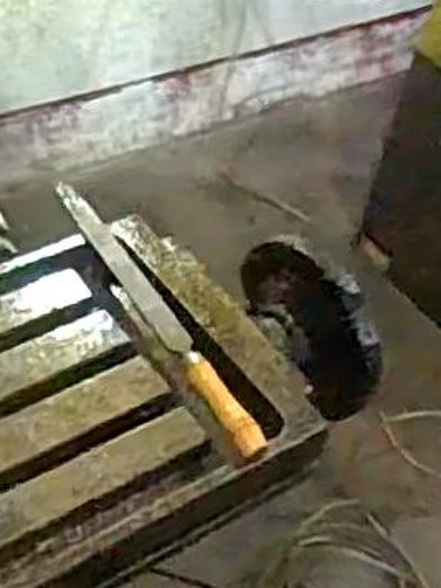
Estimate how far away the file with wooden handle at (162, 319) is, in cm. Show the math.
Opposite edges: (54, 188), (260, 457)
Real size ≈ 24.0 cm
Size in the image = sqrt((260 - 54)^2 + (457 - 188)^2) = 339 px
Focal length ≈ 940 px
Depth = focal length * real size / size in the image = 940 * 24.0 / 339 = 66.5 cm
